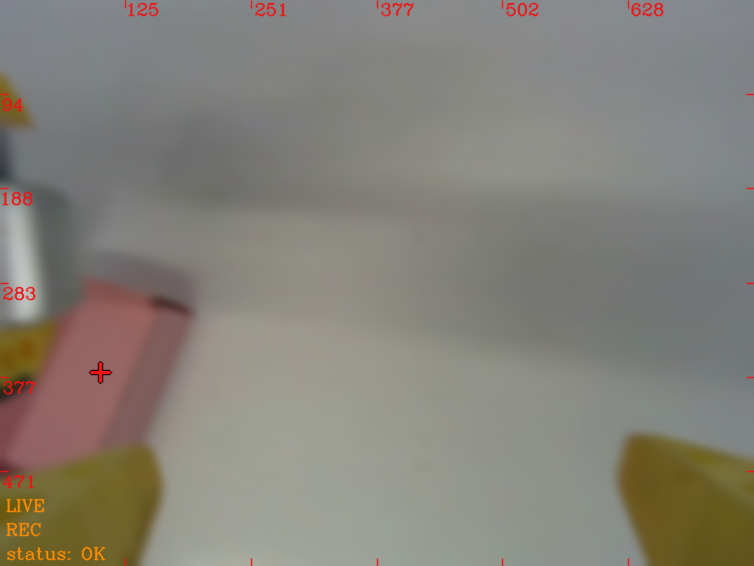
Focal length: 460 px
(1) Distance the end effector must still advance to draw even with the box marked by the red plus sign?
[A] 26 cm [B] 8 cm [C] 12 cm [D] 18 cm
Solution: [D] 18 cm
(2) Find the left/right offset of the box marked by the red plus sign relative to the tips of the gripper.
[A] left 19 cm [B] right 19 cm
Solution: [A] left 19 cm
